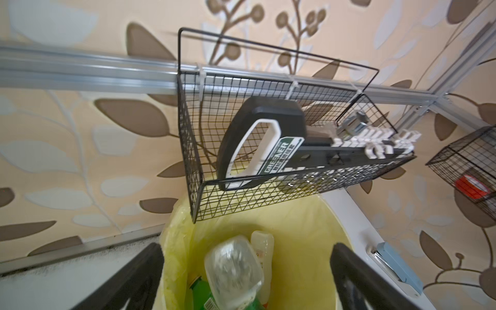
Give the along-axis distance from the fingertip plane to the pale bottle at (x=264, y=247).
The pale bottle at (x=264, y=247) is 18.9 centimetres ahead.
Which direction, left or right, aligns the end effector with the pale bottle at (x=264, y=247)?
For the pale bottle at (x=264, y=247), it's right.
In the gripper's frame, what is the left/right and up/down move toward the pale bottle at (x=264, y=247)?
Shift 3.9 centimetres to the right and 25.2 centimetres down.
